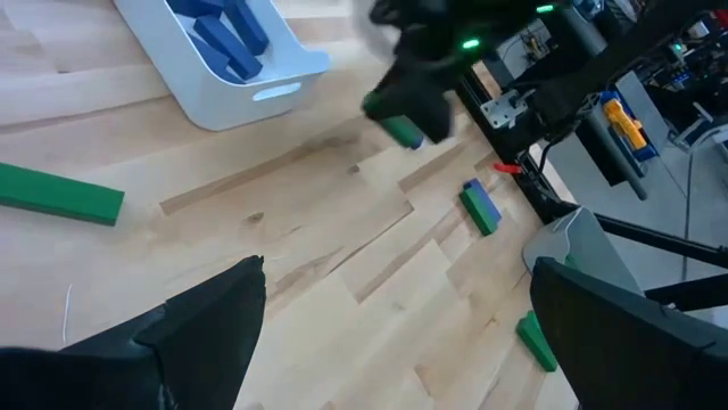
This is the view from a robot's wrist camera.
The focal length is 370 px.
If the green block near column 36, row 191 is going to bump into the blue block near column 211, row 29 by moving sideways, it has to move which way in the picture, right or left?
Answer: right
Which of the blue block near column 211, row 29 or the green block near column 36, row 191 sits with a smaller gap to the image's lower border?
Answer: the green block
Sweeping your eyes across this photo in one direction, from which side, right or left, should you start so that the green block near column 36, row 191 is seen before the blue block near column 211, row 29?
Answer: left
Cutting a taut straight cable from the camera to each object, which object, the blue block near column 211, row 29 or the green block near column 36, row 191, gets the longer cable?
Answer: the blue block
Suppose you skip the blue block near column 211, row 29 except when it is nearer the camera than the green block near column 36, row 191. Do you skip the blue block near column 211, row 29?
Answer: yes
